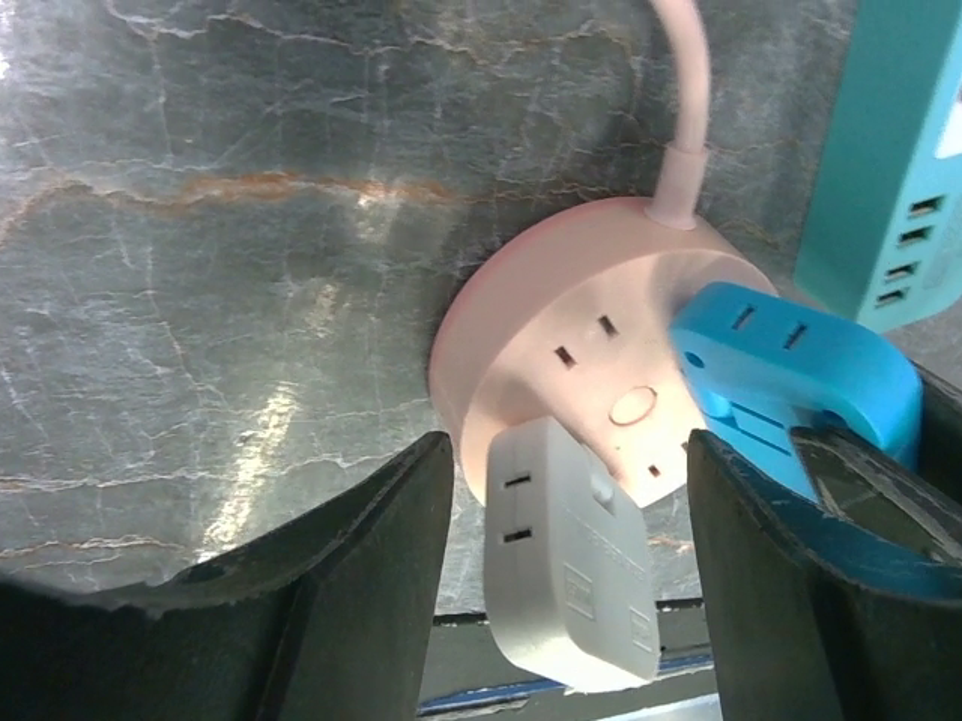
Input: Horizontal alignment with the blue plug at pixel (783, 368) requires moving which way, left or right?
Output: right
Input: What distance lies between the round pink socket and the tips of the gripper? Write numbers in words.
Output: three centimetres
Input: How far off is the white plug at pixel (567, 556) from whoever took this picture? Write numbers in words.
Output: fourteen centimetres
